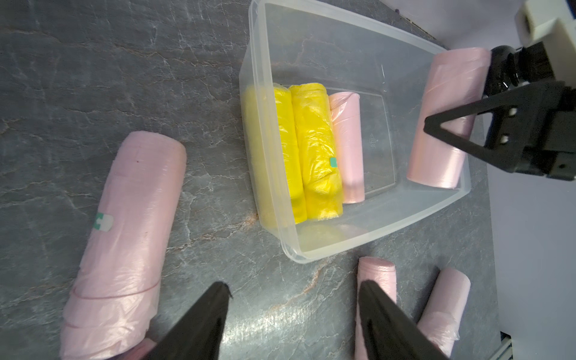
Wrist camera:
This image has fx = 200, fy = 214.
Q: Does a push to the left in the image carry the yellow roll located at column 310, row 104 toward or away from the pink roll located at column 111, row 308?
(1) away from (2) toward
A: (2) toward
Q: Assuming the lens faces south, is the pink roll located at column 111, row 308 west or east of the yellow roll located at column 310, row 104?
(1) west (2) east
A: (2) east
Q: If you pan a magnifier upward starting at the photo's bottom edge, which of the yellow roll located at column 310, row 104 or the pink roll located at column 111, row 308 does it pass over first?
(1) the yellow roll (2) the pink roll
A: (2) the pink roll
